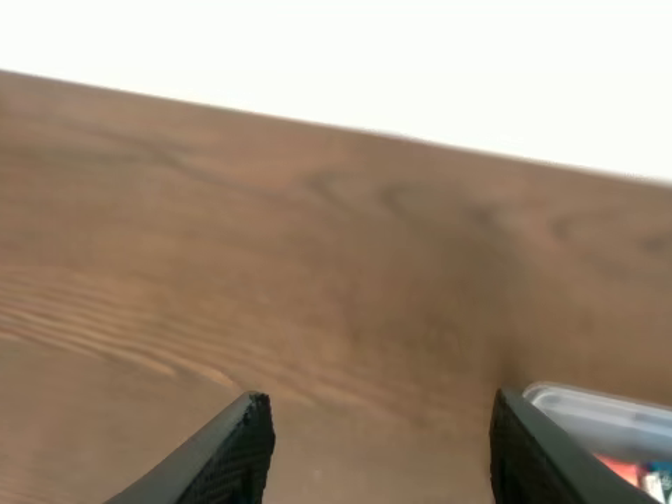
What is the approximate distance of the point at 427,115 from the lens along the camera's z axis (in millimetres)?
544

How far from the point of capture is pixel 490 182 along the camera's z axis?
54.1 centimetres

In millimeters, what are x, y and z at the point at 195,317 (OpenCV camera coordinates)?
(-140, 65, 467)

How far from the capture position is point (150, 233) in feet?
1.707

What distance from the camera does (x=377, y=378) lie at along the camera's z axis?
42.8cm

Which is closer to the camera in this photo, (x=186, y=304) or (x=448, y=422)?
(x=448, y=422)

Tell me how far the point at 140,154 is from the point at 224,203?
136mm

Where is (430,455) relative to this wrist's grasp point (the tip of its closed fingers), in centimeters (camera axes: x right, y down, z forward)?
(7.7, 14.4, 29.6)

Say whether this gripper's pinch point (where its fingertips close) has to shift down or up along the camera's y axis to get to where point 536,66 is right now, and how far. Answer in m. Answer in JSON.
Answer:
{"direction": "up", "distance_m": 0.226}

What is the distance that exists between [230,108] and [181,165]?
0.110m

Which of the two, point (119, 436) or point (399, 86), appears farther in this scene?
point (399, 86)

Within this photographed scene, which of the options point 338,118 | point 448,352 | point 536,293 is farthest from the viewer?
point 338,118

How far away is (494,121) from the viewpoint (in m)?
0.524

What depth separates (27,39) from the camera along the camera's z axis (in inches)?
23.86

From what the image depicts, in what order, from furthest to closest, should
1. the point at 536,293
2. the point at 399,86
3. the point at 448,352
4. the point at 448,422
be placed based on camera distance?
the point at 399,86 → the point at 536,293 → the point at 448,352 → the point at 448,422

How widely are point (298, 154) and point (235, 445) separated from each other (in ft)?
1.706

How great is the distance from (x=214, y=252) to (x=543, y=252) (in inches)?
14.26

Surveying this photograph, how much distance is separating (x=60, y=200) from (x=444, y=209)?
445 millimetres

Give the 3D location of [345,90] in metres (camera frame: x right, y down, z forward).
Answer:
(0.012, -0.193, 0.544)

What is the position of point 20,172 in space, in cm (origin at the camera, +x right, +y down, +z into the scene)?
(-37.7, -9.5, 57.0)

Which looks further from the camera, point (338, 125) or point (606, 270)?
point (338, 125)

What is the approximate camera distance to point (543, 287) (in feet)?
1.535

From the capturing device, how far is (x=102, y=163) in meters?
0.575

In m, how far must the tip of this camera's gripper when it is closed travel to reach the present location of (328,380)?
0.345

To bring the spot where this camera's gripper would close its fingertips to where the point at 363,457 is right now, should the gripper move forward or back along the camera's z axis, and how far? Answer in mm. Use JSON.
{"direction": "forward", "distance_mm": 298}

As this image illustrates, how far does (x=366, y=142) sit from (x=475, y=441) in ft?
1.215

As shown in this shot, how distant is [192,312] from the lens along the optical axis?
0.469 m
